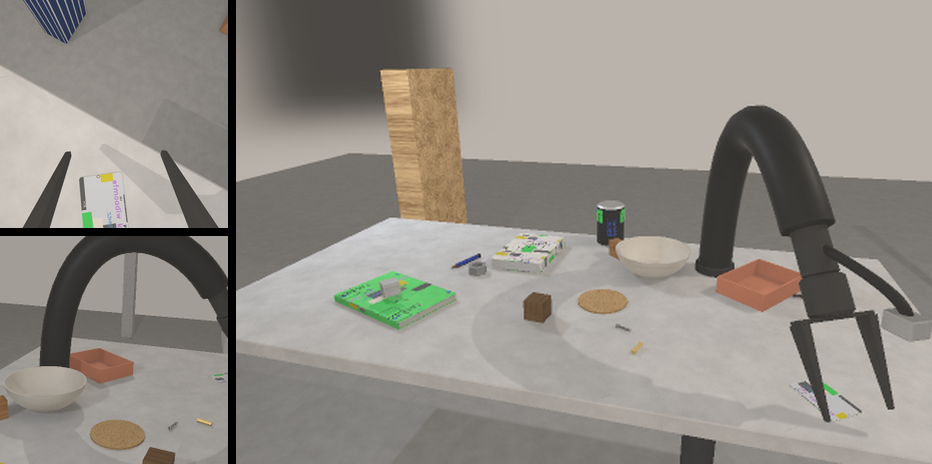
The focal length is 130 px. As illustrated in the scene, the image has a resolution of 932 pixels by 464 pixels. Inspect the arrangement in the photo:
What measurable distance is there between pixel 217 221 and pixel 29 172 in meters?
0.244

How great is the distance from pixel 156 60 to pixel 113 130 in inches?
35.14

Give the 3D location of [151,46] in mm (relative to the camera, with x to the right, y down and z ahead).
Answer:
(276, -491, 912)

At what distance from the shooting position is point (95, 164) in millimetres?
162

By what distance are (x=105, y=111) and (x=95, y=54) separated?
1.375 ft

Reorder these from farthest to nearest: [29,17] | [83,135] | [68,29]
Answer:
[29,17]
[68,29]
[83,135]

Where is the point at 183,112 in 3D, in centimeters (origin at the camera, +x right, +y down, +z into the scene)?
(48.0, -0.7, 86.7)

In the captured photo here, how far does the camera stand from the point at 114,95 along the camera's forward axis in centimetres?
86.5

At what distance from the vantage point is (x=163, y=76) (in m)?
0.890

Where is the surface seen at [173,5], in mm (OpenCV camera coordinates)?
(453, -823, 953)

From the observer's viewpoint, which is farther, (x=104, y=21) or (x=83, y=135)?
(x=104, y=21)

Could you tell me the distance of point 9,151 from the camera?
160 mm

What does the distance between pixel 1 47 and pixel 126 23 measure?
89.7cm

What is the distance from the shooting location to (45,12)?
66.1 centimetres

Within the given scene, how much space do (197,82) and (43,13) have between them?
104.0 cm

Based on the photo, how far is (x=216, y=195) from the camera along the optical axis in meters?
0.162

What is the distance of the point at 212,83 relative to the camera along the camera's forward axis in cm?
89.6

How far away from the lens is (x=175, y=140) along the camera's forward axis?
33.28 inches

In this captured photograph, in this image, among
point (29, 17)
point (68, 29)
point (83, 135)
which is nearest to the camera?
point (83, 135)

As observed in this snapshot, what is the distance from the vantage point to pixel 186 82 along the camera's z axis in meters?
0.891

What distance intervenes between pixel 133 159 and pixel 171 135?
781 mm

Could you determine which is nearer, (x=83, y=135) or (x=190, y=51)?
(x=83, y=135)
